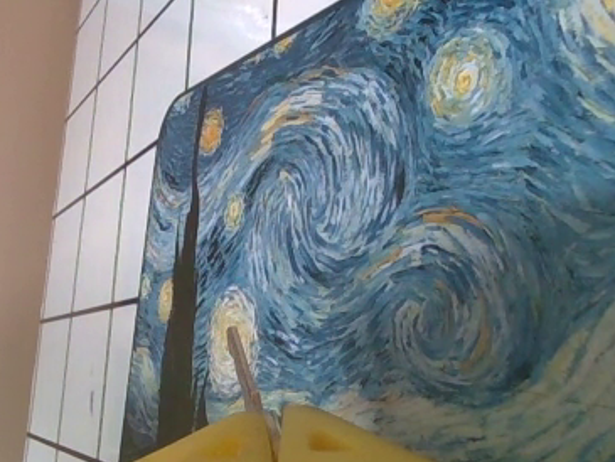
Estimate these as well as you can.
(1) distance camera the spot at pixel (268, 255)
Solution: About 14.4 cm
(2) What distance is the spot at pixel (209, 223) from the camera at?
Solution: About 16.8 cm
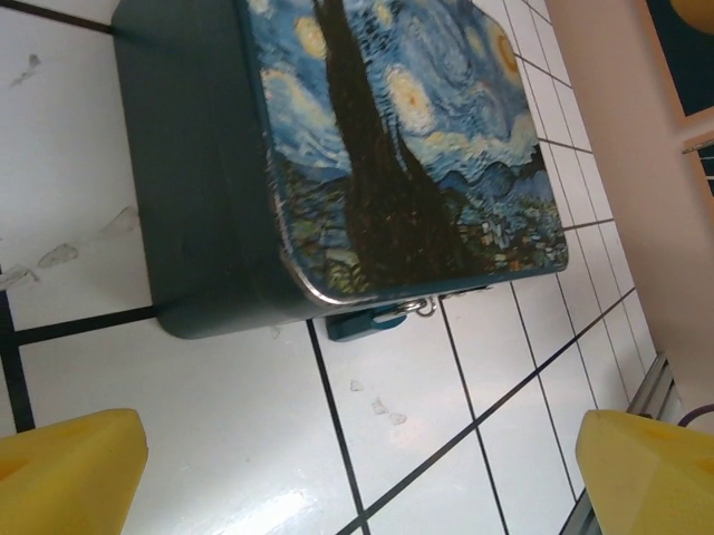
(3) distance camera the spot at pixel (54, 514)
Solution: About 6.9 cm
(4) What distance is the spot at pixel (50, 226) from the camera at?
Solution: About 12.5 cm
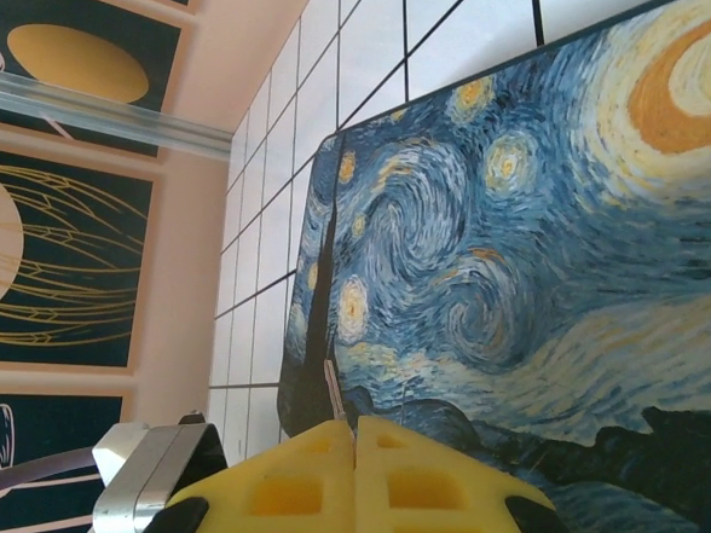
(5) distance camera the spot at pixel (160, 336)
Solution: About 73.7 cm
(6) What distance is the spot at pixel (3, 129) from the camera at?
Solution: About 70.0 cm
